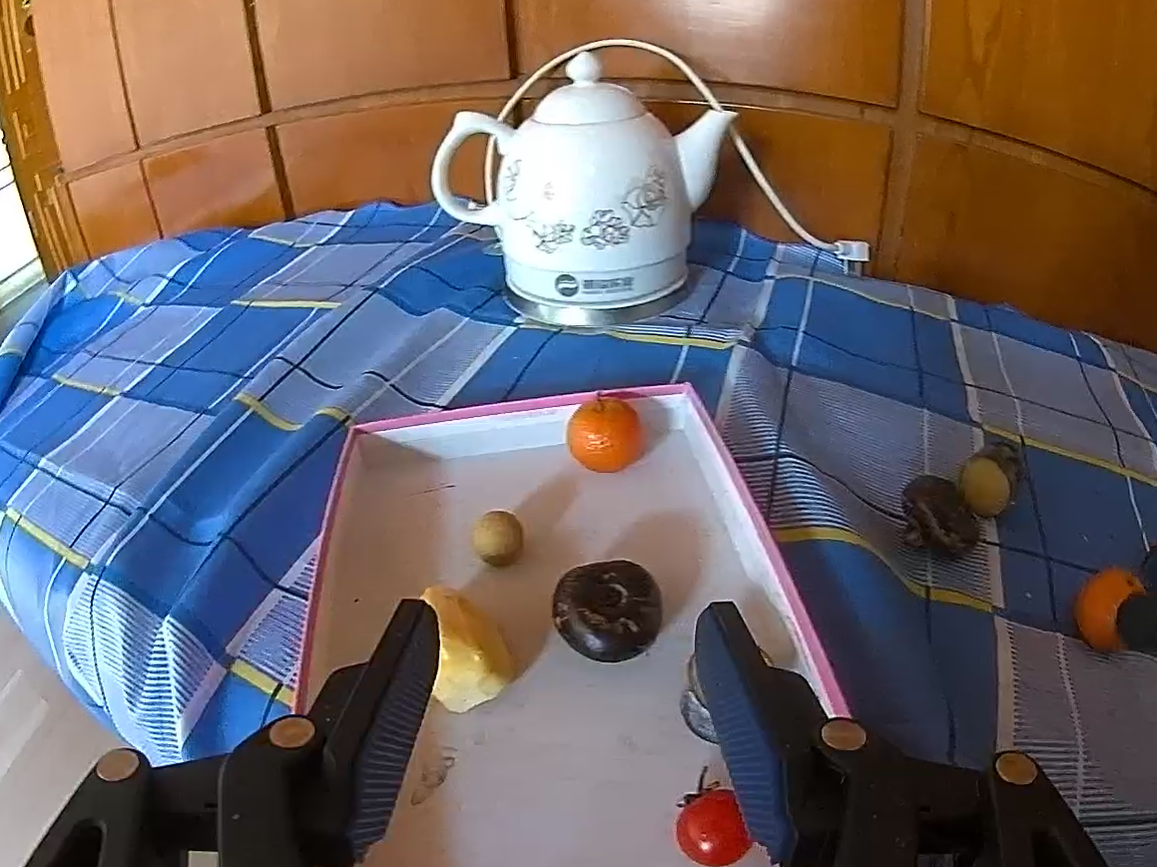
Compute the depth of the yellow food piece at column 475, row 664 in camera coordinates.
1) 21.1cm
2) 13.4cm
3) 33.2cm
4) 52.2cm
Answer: 1
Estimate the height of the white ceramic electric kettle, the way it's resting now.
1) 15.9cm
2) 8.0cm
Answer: 1
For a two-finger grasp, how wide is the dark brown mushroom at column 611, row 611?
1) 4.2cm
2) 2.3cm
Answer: 1
